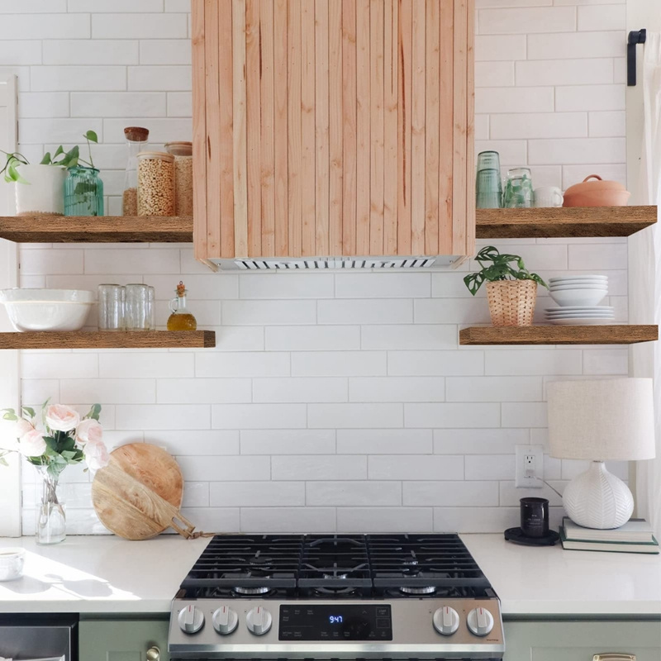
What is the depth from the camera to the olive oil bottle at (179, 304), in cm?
219.1
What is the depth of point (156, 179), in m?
2.064
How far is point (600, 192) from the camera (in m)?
2.051
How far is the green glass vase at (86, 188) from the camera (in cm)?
211.1
